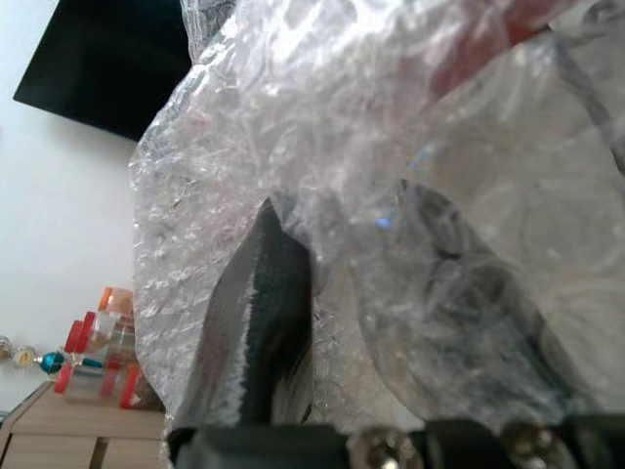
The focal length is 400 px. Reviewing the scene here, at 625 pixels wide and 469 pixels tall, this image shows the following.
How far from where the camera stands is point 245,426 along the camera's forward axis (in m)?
0.07

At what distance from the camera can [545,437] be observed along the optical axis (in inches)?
2.76

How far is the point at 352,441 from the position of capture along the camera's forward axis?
0.224 feet

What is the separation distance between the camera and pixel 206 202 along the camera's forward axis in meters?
0.12

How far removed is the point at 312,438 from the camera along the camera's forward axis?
68 millimetres

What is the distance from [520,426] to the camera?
0.07 meters

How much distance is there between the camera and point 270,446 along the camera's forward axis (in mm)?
66
